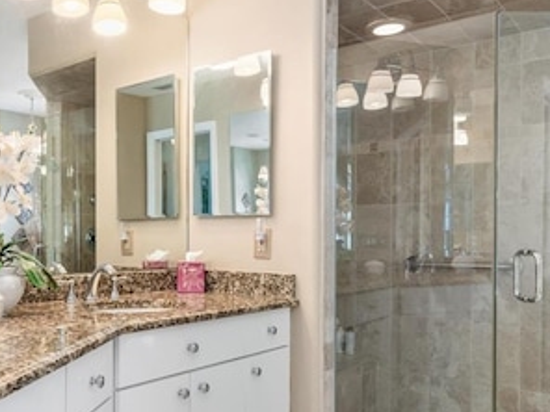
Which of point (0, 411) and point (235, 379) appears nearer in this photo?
point (0, 411)

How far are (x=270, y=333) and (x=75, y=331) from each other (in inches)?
35.4

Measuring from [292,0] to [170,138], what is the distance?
757 millimetres

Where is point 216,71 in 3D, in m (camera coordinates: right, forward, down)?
(-0.27, 2.54, -0.58)

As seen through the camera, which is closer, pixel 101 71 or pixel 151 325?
pixel 151 325

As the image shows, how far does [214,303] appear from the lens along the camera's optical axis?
2065mm

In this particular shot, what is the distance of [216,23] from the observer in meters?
2.60

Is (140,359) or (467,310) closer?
(140,359)

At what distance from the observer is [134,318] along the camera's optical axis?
5.49 feet

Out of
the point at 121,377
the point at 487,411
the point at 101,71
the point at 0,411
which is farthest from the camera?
the point at 487,411

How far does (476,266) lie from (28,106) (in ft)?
7.24

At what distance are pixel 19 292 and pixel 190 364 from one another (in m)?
0.58

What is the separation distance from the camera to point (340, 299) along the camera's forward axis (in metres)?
2.48

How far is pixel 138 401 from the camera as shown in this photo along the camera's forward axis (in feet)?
5.05

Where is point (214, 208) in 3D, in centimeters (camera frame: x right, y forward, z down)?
(-27, 251, 2)

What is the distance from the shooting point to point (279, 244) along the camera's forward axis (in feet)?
7.75

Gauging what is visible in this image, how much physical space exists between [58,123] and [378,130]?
1536 millimetres

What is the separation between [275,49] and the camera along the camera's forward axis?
7.96 feet

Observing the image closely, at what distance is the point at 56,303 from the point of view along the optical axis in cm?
200

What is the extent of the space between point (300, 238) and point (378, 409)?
1077 mm

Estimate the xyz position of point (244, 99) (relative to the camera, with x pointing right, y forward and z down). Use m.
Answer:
(-0.14, 2.46, -0.44)

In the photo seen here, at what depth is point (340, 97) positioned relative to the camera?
8.32 feet

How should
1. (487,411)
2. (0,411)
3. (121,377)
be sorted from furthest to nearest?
1. (487,411)
2. (121,377)
3. (0,411)
